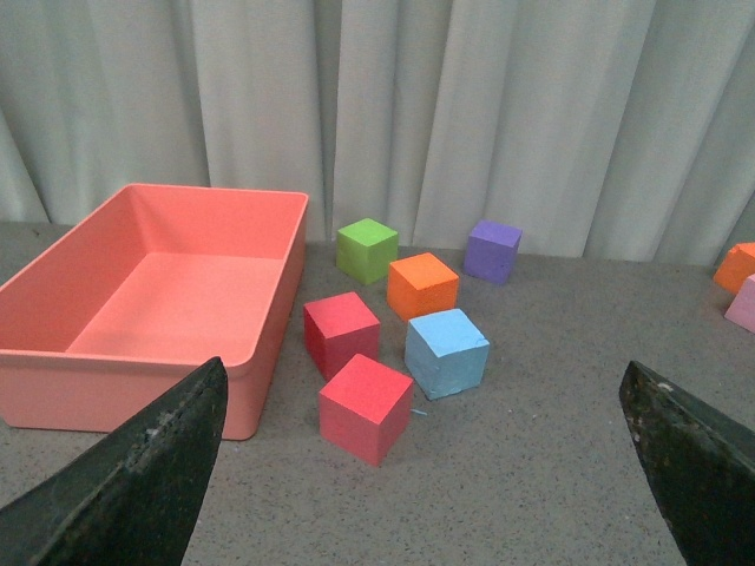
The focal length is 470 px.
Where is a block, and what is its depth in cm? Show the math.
Pixel: (366, 401)
Edges: (341, 447), (387, 366)
Span in pixels = √((387 - 341)² + (447 - 366)²) = 93 px
True span ≈ 8.1 cm
Depth = focal length × true span / span in pixels = 470 × 8.1 / 93 = 40.9 cm
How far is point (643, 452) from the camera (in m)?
0.092
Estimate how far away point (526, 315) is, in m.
0.600
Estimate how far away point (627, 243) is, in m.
0.722
